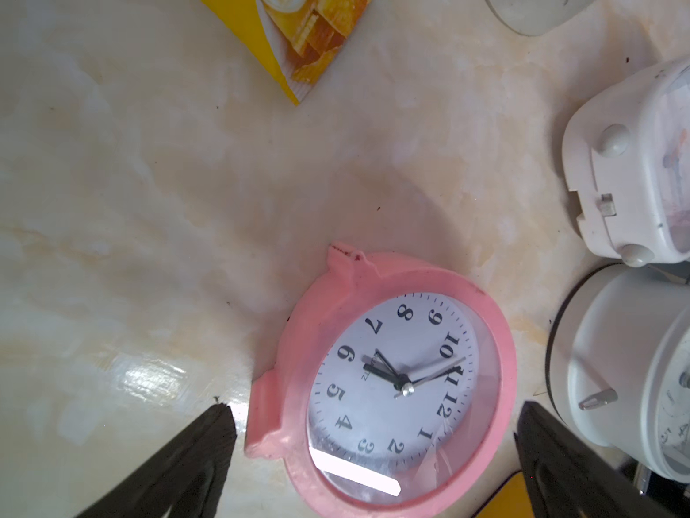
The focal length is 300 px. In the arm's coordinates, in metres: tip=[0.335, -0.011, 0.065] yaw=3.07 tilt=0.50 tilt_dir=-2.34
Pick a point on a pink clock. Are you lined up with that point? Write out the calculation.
Pink clock: at (383, 401)
Going straight down, the gripper lands at: (352, 387)
Error right in the image ≈ 0.013 m
Error up in the image ≈ -0.008 m
Image right, in the arm's axes = (cos(yaw), sin(yaw)) = (cos(3.07), sin(3.07)) = (-0.997, 0.072)
Image up, in the arm's axes = (-sin(yaw), cos(yaw)) = (-0.072, -0.997)
Move = error right · image right + error up · image up = 0.013 · (-0.997, 0.072) + (-0.008) · (-0.072, -0.997) = (-0.012, 0.009) m
Target = tip + move = (0.335, -0.011) + (-0.012, 0.009) = (0.323, -0.002) m
Distance to move = √((-0.012)² + 0.009²) = 0.015 m
Lined up (within 0.02 m)? 0.015 < 0.02, so yes
